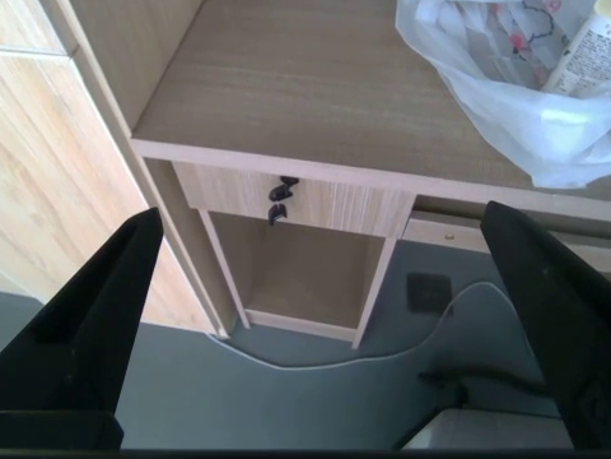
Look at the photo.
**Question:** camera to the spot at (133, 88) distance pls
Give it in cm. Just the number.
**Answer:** 42.3

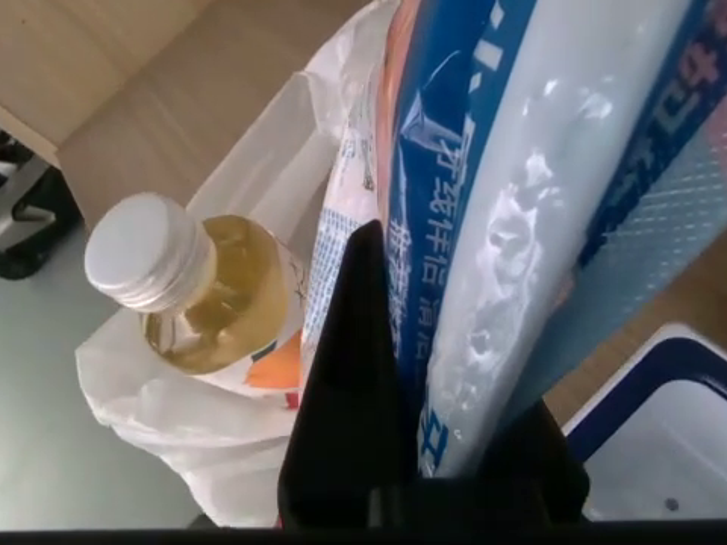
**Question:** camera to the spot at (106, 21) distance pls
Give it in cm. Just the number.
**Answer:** 51.3

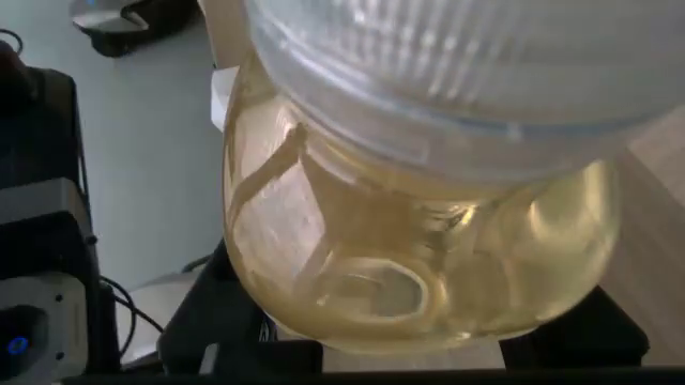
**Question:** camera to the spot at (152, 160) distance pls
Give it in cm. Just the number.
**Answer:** 145.1

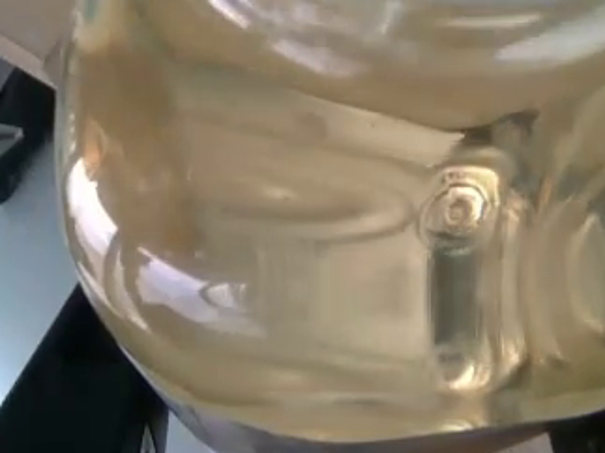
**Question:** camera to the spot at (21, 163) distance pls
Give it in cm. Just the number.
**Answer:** 175.9

